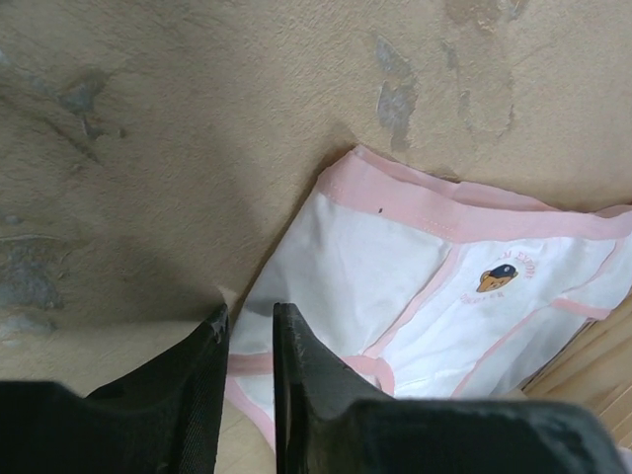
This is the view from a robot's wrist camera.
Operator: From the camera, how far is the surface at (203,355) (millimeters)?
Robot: Roughly 97 millimeters.
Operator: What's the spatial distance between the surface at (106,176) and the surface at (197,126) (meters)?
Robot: Roughly 0.026 meters.
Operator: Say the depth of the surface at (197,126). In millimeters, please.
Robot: I'd estimate 108 millimeters.
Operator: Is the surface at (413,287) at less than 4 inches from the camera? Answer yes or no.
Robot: no
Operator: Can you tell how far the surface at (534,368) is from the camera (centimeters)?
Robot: I'd say 35.5 centimeters.
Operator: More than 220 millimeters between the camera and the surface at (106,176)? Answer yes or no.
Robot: no
